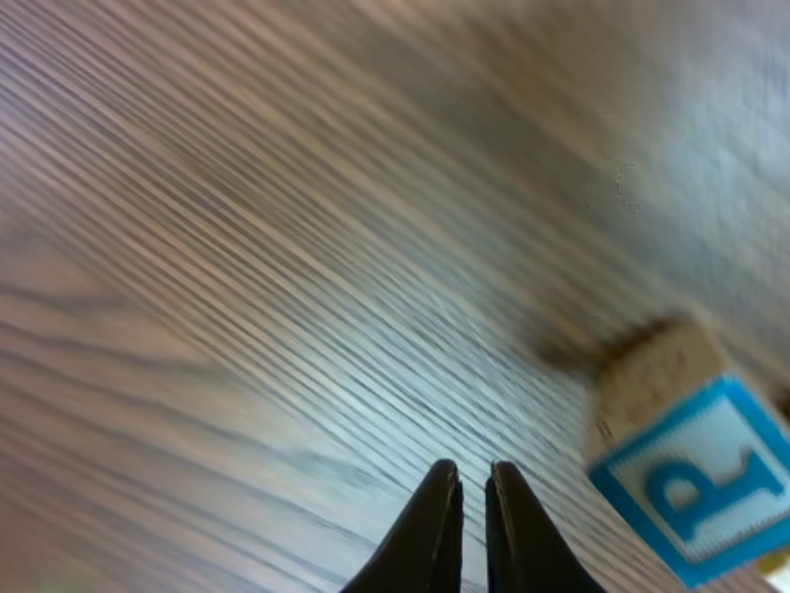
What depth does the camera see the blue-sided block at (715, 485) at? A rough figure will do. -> I'd estimate 8 cm.
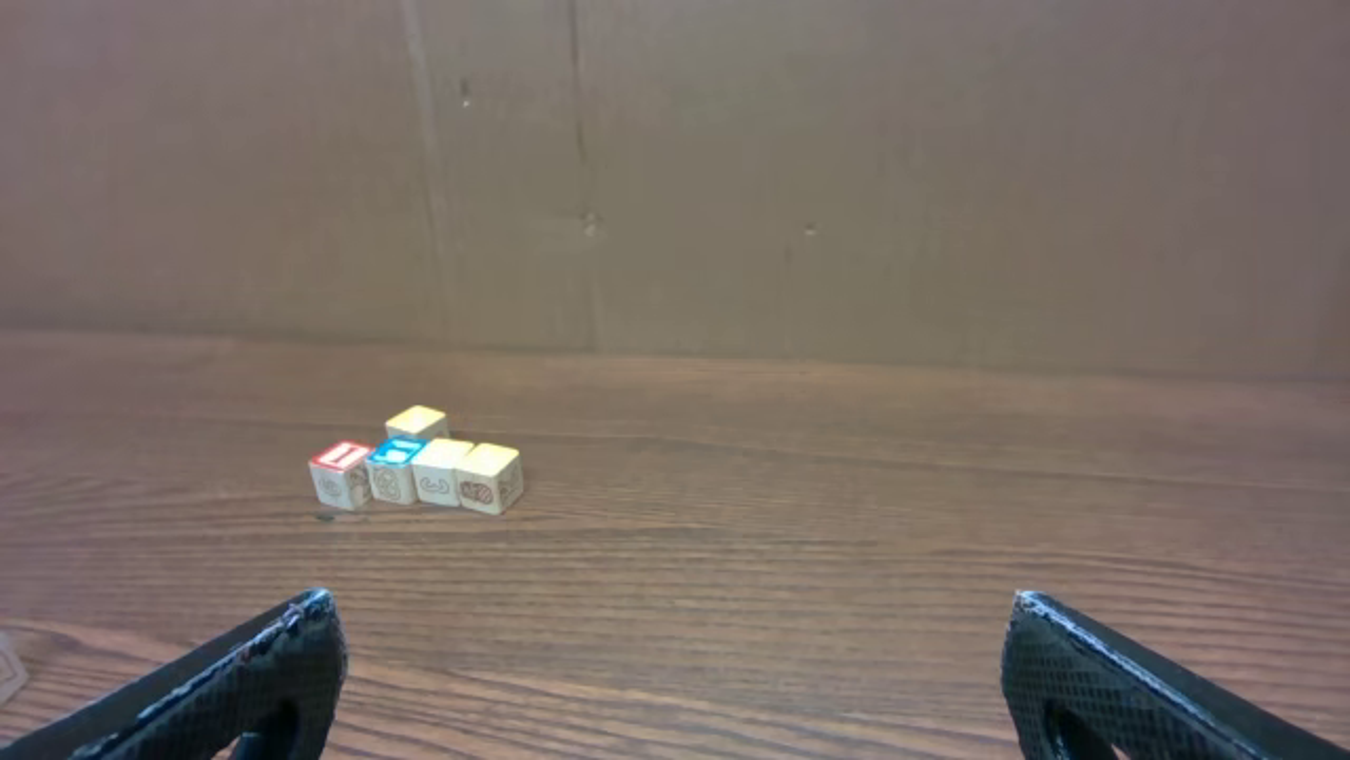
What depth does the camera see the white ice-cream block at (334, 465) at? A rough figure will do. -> I'd estimate 43 cm.
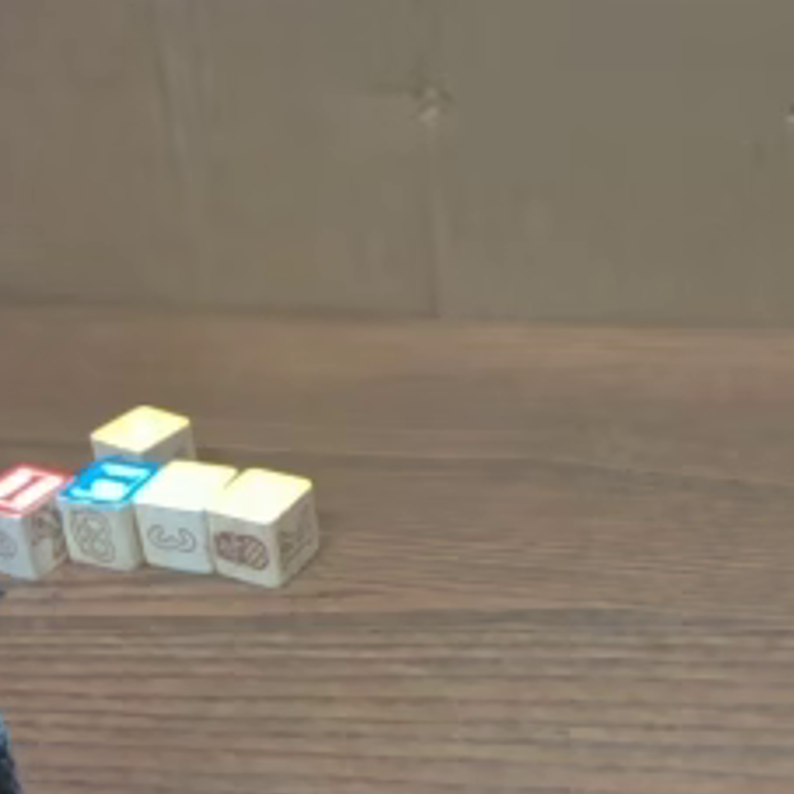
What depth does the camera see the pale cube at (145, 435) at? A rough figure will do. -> I'd estimate 47 cm.
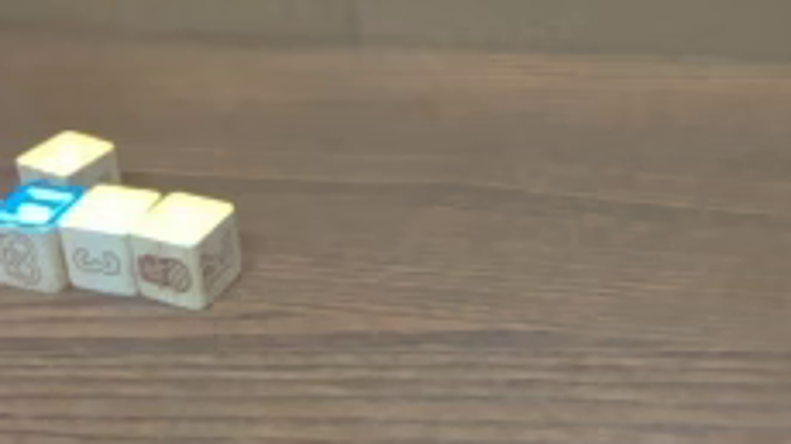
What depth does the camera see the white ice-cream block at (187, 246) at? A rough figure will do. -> I'd estimate 41 cm.
